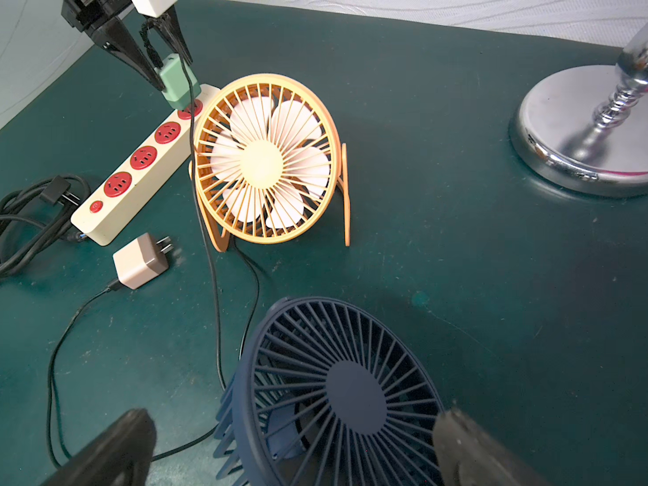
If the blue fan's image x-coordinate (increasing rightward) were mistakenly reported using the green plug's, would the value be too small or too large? too small
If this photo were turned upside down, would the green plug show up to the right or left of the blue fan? right
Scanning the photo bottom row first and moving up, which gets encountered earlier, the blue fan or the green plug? the blue fan
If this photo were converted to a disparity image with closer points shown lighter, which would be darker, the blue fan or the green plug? the green plug
